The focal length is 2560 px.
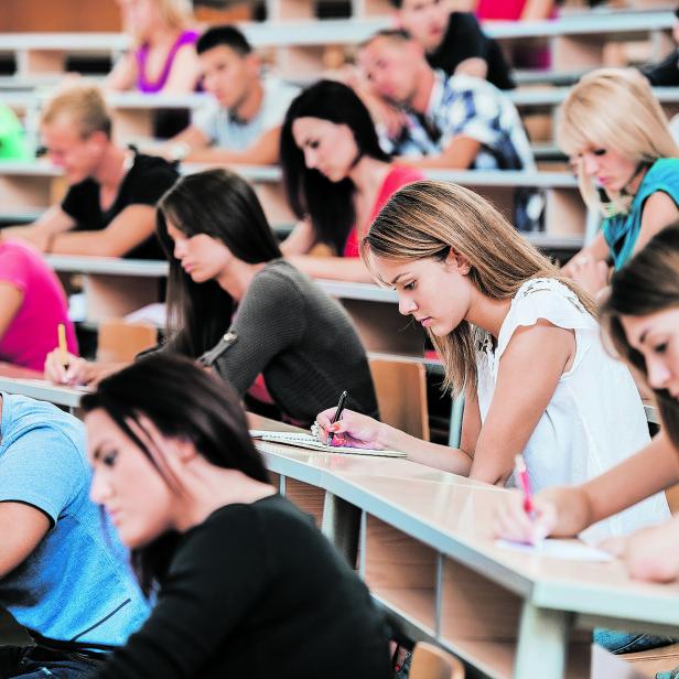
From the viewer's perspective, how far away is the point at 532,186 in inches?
377

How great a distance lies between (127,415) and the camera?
9.54 feet

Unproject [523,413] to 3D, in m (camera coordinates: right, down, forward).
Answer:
(0.33, 0.13, 4.53)

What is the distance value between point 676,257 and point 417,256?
1.55m

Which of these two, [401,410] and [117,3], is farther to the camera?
[117,3]

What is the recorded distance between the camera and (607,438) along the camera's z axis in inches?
180

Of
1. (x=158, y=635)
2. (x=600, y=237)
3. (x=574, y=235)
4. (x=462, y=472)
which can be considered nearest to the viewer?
(x=158, y=635)

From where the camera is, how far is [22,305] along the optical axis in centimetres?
734

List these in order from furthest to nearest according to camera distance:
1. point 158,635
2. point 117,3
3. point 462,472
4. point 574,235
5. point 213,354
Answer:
1. point 117,3
2. point 574,235
3. point 213,354
4. point 462,472
5. point 158,635

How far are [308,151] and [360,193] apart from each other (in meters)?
0.27

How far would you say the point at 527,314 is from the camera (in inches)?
179

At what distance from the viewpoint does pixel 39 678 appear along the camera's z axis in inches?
162

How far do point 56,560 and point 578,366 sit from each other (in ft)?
3.39

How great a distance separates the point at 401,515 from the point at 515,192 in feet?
20.6

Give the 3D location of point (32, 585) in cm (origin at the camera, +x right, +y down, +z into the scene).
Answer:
(-50, 40, 418)

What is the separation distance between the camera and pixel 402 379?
20.8 feet

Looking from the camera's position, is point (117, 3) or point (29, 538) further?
point (117, 3)

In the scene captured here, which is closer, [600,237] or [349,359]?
[349,359]

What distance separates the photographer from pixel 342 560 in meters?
2.95

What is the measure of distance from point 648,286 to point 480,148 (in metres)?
6.76

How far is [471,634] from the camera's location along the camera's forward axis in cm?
354

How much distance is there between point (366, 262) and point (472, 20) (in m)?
6.01

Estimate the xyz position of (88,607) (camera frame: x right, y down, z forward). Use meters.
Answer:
(-0.41, 0.44, 4.21)
